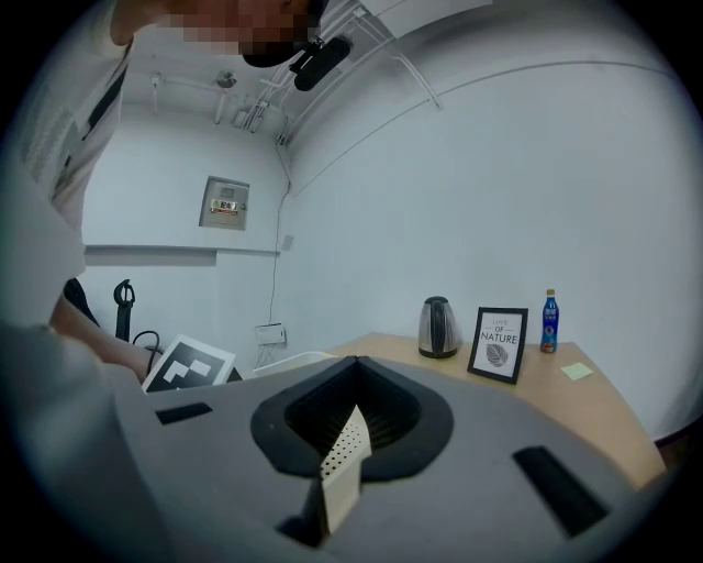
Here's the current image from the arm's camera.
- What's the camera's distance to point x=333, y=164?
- Estimated at 123.6 cm.
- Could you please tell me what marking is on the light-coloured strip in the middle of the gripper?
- Small dark dots.
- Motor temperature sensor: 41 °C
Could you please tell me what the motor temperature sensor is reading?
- 41 °C.
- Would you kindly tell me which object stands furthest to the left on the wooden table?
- It is an electric kettle with a silver and black body.
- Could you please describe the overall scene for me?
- This is a fisheye view of a plain white room, with a grey and black gripper in the foreground. A light wooden table against the wall holds several everyday items, and a person leans in from the left. Pipes and cables run along the ceiling and the corner of the room.
